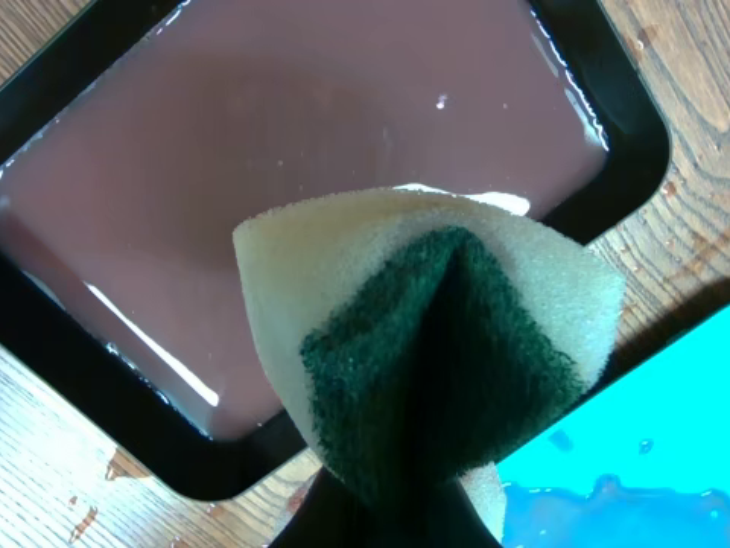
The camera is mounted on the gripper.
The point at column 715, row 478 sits 29.6 cm from the camera.
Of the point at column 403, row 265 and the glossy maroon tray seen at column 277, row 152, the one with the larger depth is the glossy maroon tray seen at column 277, row 152.
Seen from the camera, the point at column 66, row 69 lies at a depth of 19.1 cm.
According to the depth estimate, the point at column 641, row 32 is 21.9 cm from the camera.
